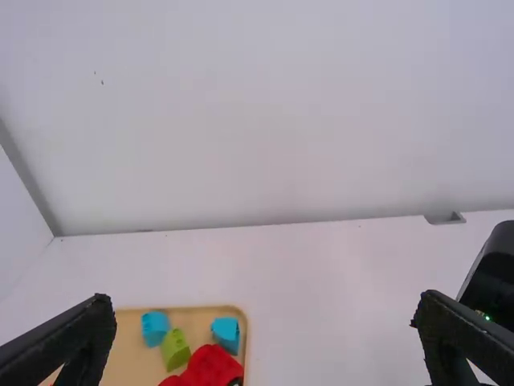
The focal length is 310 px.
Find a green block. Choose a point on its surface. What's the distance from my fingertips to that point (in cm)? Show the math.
Where the fingertips would meet: at (265, 310), depth ~ 9.5 cm
Green block: at (176, 349), depth ~ 36.3 cm
Forward = object depth - fingertip depth = 36.3 - 9.5 = 26.8 cm
Right of the fingertips ~ -10.3 cm
Down from the fingertips ~ 14.4 cm
Total distance = sqrt(forward**2 + right**2 + down**2) = sqrt(26.8**2 + (-10.3)**2 + 14.4**2) = 32.1 cm
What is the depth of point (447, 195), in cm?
59.2
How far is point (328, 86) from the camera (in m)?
0.490
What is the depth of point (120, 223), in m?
0.630
